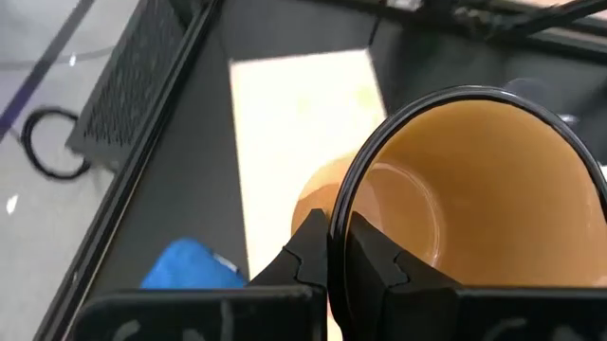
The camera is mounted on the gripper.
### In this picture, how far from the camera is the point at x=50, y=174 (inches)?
51.4 inches

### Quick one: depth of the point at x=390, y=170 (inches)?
6.0 inches

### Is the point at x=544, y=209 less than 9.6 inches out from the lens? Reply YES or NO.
YES

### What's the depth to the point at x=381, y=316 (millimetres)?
62 millimetres

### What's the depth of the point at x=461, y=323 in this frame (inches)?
1.4 inches

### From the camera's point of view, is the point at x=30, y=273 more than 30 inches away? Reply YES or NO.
YES

